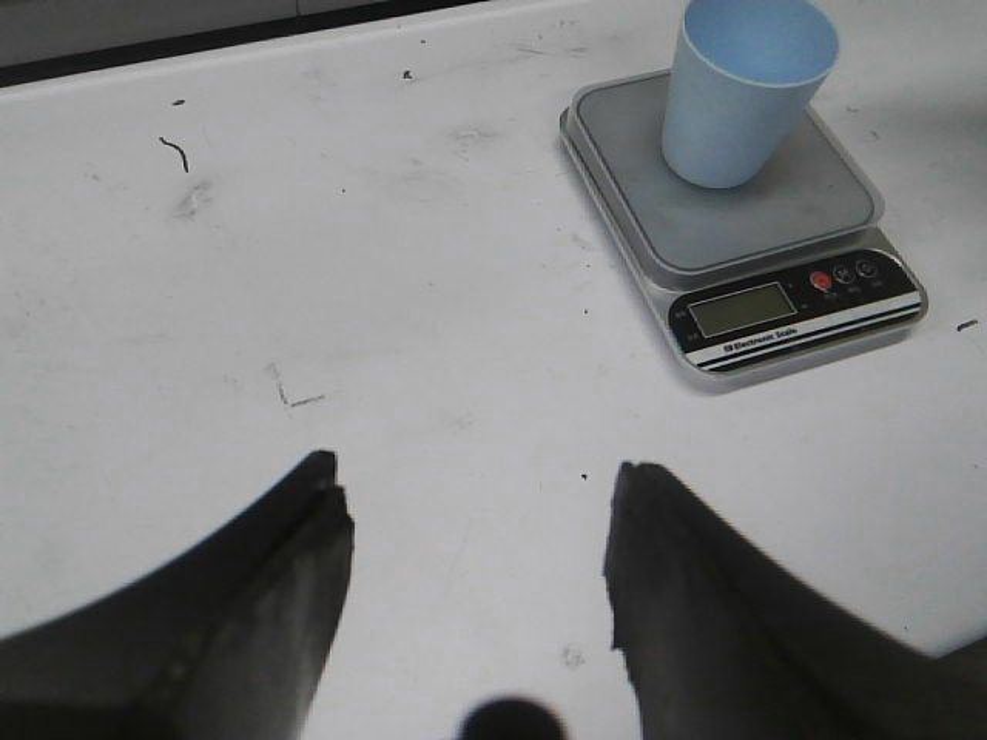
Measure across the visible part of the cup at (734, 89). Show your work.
Physical size: about 6.5 cm
Edges: (671, 79), (807, 102)
Size in pixels = sqrt((807 - 671)^2 + (102 - 79)^2) = 138 px
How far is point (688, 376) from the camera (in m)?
0.399
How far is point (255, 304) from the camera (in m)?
0.410
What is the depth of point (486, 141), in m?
0.484
